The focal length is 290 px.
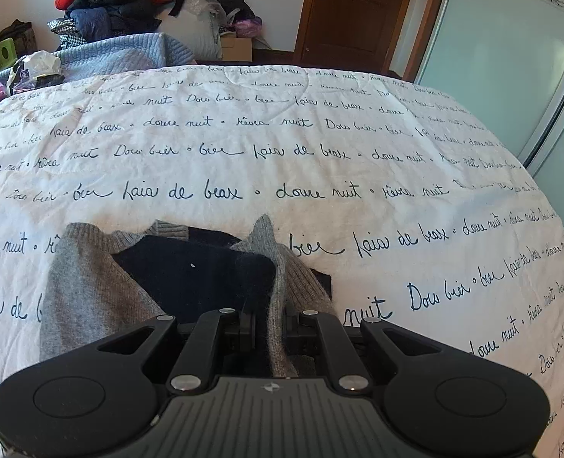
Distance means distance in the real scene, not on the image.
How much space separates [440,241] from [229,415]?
0.291m

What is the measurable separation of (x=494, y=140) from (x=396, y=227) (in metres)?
0.466

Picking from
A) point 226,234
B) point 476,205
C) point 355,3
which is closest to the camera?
point 226,234

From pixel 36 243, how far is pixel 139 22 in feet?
5.105

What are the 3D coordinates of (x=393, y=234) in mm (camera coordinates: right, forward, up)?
(112, 272, -6)

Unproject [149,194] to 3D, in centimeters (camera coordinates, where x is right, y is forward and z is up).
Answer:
(-12.9, 25.7, 3.5)

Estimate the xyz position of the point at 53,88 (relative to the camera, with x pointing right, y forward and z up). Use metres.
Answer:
(-0.483, 0.406, 0.306)

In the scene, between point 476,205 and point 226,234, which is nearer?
point 226,234

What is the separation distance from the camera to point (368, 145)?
36.4cm

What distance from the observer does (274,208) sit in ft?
0.884

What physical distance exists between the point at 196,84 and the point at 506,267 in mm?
530

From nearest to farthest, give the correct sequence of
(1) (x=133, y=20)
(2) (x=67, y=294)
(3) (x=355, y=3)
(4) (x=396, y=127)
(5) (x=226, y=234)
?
(2) (x=67, y=294) < (5) (x=226, y=234) < (4) (x=396, y=127) < (1) (x=133, y=20) < (3) (x=355, y=3)

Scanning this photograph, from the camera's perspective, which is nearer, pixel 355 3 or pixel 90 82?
pixel 90 82

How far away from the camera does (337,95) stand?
1.486 ft

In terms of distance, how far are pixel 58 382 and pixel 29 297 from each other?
205 millimetres

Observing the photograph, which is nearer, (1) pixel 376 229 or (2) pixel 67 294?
(2) pixel 67 294

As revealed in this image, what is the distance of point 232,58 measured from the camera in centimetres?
160.8

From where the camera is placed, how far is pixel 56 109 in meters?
0.342

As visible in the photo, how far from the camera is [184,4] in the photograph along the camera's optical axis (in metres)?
1.260

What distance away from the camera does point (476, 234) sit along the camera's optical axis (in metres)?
0.291

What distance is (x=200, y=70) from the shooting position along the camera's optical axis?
0.454 m

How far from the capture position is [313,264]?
237mm

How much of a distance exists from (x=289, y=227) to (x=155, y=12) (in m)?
1.744
